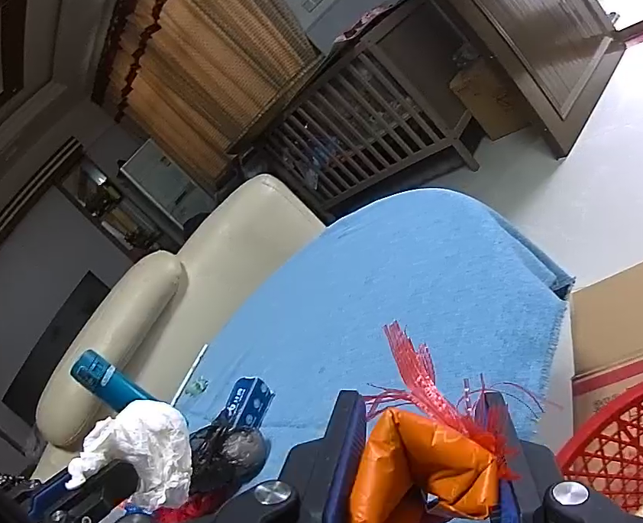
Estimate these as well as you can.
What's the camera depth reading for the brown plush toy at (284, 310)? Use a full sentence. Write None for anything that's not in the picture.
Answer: None
